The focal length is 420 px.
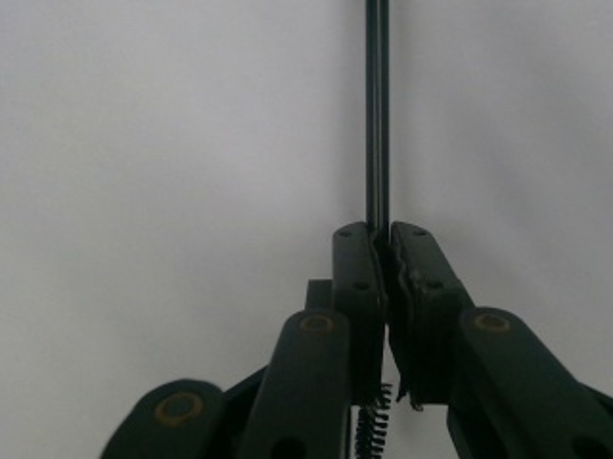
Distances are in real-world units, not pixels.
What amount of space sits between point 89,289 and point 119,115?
5.5 cm

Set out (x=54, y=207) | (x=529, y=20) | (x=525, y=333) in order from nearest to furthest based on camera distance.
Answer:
(x=525, y=333)
(x=529, y=20)
(x=54, y=207)

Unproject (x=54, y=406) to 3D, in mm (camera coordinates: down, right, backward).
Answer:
(58, -82, -143)

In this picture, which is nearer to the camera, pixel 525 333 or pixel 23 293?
pixel 525 333

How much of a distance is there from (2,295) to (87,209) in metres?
0.041

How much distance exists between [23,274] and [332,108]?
0.109 m

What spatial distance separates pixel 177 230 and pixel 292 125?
0.154ft

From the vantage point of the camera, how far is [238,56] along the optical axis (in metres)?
0.120

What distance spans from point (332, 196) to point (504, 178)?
50 mm

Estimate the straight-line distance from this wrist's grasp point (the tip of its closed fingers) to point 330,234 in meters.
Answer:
0.017

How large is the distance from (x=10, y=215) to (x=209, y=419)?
0.117m

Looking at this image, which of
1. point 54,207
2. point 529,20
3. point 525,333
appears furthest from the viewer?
point 54,207

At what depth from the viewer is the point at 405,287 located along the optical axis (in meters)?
0.080

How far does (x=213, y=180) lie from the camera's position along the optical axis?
0.126 m

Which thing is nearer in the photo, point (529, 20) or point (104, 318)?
point (529, 20)

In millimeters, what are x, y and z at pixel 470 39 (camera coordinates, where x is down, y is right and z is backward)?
(-53, 45, -111)

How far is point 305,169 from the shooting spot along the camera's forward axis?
0.122 meters

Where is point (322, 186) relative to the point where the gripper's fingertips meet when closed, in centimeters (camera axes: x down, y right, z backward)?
(-1.9, -1.4, -1.1)

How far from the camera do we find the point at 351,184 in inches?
4.75

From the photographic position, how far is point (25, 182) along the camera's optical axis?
0.435 feet

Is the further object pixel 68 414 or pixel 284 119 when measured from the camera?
pixel 68 414

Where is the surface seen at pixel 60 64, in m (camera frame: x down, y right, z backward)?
(-0.048, -0.071, -0.126)

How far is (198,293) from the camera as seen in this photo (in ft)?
0.430

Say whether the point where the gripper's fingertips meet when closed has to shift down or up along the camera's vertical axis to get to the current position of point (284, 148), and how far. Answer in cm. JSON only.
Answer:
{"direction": "up", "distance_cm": 3.0}

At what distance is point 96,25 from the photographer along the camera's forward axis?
0.404 feet

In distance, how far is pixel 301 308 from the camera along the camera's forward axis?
0.128 m

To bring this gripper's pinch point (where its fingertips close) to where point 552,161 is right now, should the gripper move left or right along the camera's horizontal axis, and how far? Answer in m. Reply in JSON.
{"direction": "right", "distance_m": 0.052}
